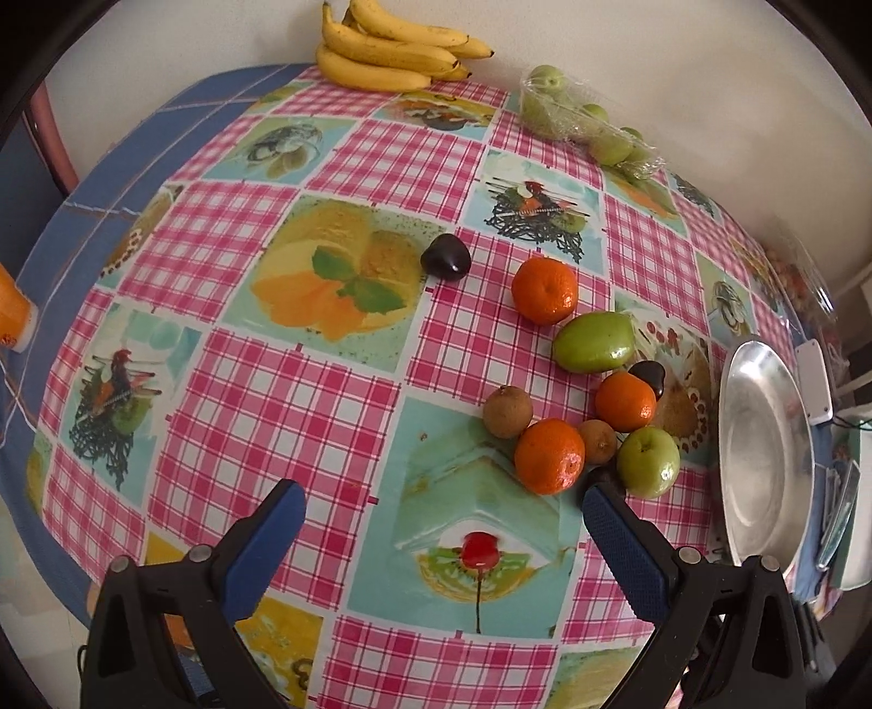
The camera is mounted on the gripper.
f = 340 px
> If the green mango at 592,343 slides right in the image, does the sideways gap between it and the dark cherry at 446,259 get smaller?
No
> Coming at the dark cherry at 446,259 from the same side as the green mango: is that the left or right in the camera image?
Right
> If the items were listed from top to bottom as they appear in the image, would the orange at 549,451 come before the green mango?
No
